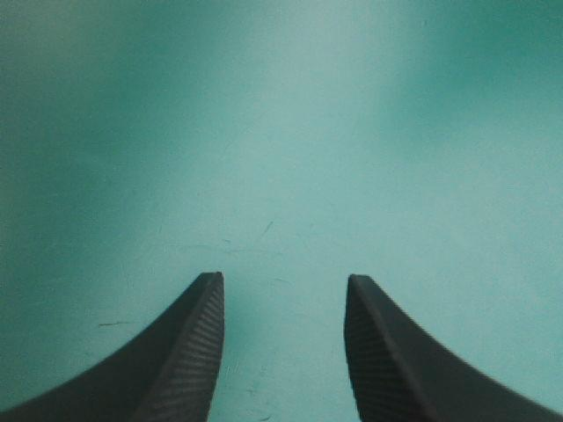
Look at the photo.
Prompt: depth from camera for the spot at (218, 269)
[A] 17.1 cm [B] 35.3 cm
Response: [B]

Prompt: Depth of the spot at (460, 17) minus depth of the spot at (53, 236)?
[A] 34.6 cm [B] 20.7 cm [C] 58.0 cm [D] 12.4 cm
Response: [D]

Prompt: Could you check if the spot at (296, 347) is closer to the camera than 80 cm?
[A] No [B] Yes
Response: [B]

Prompt: Distance of the spot at (472, 26) from the lens?
[A] 46.2 cm [B] 22.9 cm
Response: [A]

Prompt: how about the spot at (151, 358), is it farther than 20 cm from the camera
[A] No [B] Yes
Response: [A]

